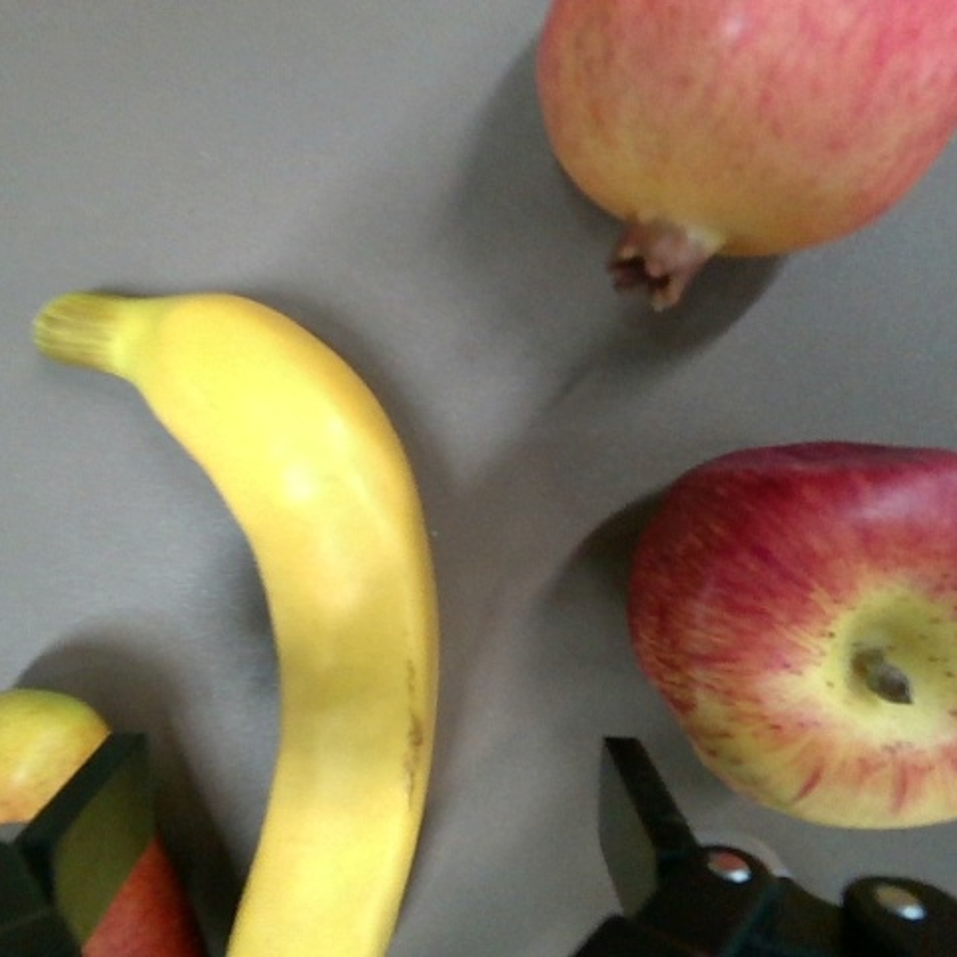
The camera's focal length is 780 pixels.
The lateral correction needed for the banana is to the left.
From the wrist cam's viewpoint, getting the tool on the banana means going up.
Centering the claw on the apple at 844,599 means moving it 76 mm to the right and 48 mm up.
